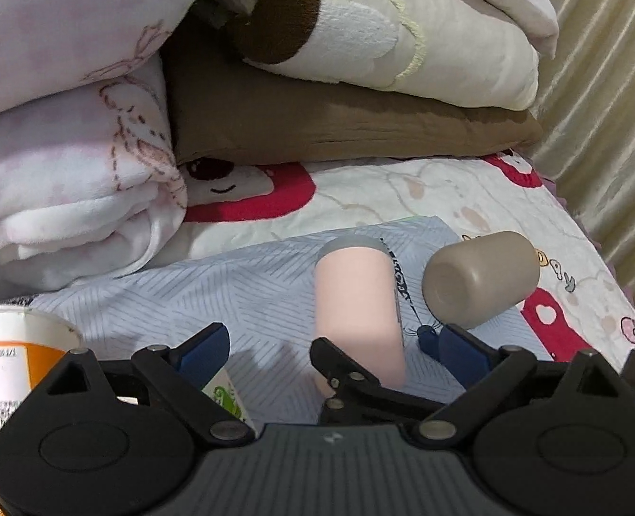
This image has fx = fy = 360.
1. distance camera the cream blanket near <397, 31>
29.7 centimetres
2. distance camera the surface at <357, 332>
22.1 centimetres
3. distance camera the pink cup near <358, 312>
22.8 centimetres
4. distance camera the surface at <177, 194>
25.3 centimetres
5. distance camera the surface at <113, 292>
22.9 centimetres
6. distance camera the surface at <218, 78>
31.7 centimetres
